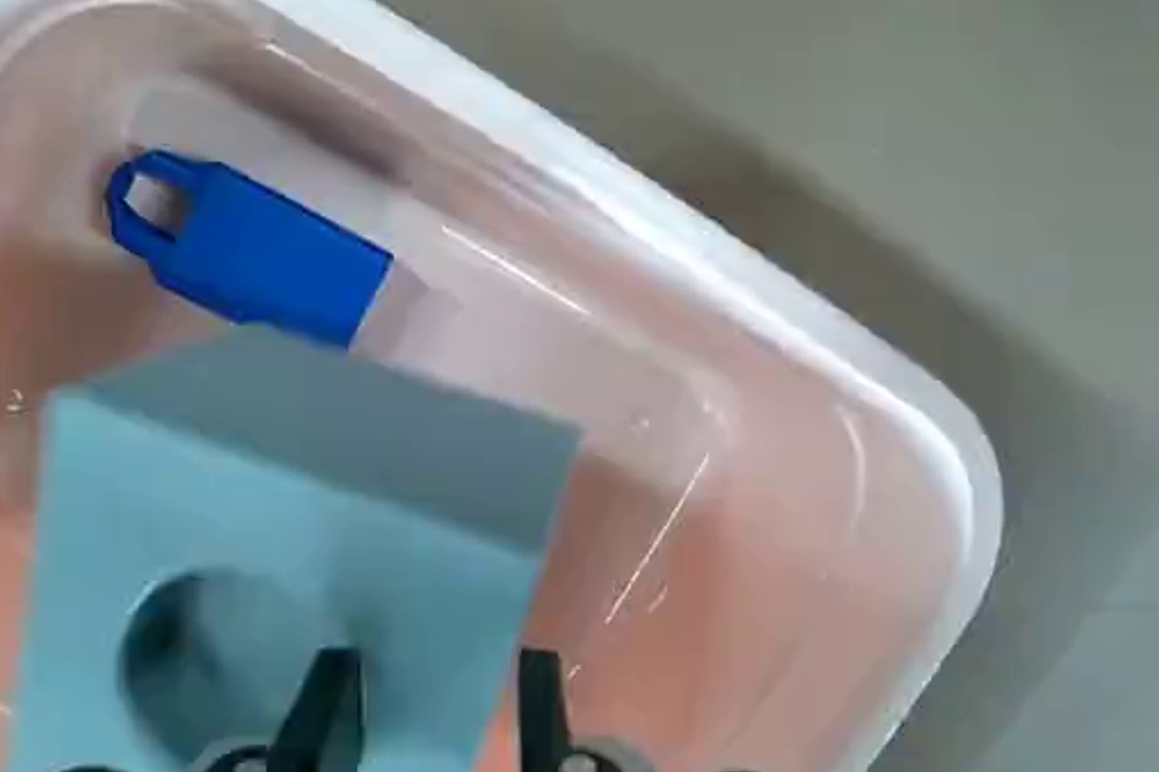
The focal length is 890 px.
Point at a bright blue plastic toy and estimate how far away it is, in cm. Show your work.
Pixel: (244, 253)
Edge pixels: (110, 180), (365, 317)
Apparent size = sqrt((365 - 110)**2 + (317 - 180)**2) = 289 px
True size ~ 10.2 cm
Distance from the camera = focal length * true size / apparent size = 890 * 10.2 / 289 = 31.4 cm
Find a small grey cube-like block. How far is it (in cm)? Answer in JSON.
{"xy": [290, 581], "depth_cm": 14.9}
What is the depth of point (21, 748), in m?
0.160
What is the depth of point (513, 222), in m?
0.339
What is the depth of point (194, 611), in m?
0.158
